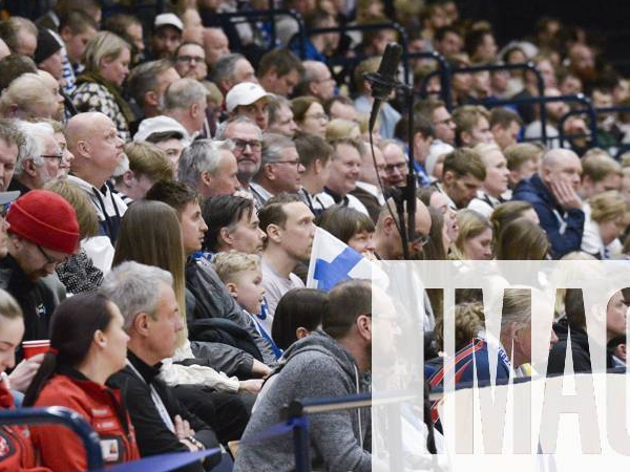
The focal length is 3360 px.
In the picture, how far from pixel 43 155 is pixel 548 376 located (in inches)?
129

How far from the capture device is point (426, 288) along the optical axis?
18.1m

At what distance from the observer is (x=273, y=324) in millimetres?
14985

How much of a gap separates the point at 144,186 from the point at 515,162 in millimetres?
8917

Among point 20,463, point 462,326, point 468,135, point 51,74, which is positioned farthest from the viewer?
point 468,135

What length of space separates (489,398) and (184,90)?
8538 millimetres

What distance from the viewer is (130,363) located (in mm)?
11559

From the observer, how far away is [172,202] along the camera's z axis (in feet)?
49.2

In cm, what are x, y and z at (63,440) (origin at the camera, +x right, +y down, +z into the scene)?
(-76, 62, 1012)

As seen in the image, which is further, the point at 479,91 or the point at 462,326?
the point at 479,91

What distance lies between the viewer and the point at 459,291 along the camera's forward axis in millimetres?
16229

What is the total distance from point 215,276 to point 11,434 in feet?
17.2

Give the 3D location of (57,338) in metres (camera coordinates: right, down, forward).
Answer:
(-0.82, 0.32, 10.63)

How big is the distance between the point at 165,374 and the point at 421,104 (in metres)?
13.4

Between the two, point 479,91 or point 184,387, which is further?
point 479,91

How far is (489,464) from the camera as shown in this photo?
38.3ft

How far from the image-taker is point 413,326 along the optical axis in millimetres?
13662

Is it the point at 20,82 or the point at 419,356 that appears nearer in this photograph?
the point at 419,356

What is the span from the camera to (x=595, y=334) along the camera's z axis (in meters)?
16.1

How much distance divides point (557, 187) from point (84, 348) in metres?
13.1

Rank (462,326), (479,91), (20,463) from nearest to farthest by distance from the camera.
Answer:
(20,463) < (462,326) < (479,91)

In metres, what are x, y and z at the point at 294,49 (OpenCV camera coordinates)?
(-0.18, -1.61, 29.07)

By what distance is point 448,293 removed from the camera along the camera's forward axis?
50.0ft
